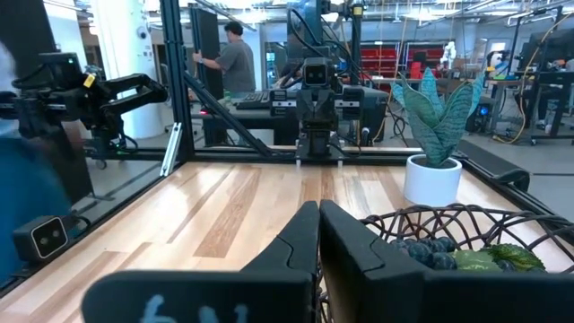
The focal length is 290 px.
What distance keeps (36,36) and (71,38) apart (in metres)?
2.62

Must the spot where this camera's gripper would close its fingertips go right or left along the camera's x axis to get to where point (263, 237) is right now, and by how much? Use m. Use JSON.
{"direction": "left", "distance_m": 0.053}

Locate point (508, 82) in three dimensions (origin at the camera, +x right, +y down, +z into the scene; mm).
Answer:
(3378, -1267, 4441)

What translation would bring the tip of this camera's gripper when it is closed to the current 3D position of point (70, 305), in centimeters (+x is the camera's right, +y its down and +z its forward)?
(-25.7, 13.9, 21.1)

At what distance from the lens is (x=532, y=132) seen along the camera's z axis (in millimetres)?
4230

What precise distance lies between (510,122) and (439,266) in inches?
218.55

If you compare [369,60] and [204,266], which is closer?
[204,266]

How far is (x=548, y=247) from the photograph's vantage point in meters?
0.41

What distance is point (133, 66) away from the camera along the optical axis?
422.8 cm

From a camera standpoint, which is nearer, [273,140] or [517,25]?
[273,140]

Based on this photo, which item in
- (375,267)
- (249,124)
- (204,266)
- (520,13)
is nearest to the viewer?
(375,267)

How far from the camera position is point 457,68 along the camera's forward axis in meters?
4.76

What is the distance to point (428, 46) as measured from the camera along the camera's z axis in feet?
15.43

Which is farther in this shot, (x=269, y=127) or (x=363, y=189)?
(x=269, y=127)

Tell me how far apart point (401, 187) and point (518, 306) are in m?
0.61

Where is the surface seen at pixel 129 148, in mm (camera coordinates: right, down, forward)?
(-479, -48, 857)

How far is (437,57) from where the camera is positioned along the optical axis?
4720mm

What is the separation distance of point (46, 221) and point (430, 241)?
1.551ft

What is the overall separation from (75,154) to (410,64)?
201.66 inches

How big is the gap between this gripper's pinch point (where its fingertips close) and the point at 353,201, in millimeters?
464

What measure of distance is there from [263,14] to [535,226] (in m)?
4.82

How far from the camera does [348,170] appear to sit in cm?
72.4

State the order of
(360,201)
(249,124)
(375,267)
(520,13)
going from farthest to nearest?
(520,13) → (249,124) → (360,201) → (375,267)

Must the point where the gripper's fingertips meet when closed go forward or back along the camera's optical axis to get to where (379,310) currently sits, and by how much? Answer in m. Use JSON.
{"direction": "back", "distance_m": 0.059}

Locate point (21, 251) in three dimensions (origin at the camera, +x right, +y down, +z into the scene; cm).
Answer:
(-34.4, 11.1, 36.7)

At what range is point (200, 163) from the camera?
2.574 ft

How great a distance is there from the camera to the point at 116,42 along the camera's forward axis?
4.00 metres
